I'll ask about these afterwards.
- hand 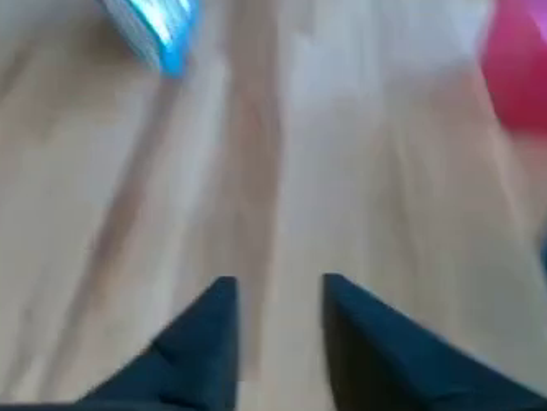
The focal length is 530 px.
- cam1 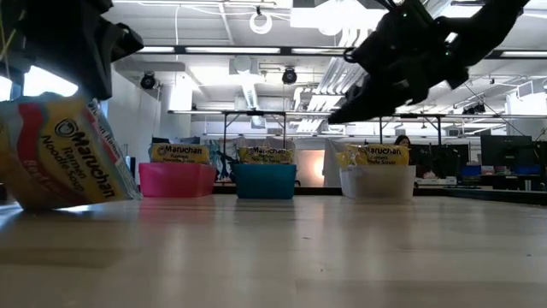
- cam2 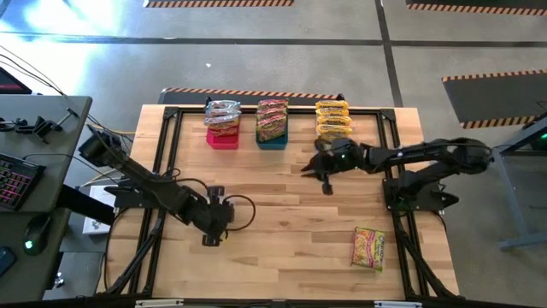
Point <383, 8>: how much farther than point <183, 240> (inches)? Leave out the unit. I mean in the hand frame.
7.5
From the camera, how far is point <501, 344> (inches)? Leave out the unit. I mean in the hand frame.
10.1
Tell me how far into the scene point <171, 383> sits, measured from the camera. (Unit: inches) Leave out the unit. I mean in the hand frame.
2.4
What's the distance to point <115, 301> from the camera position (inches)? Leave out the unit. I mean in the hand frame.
9.4
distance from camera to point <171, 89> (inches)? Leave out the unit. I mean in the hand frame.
13.6
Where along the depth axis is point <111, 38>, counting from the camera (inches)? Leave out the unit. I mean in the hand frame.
14.7
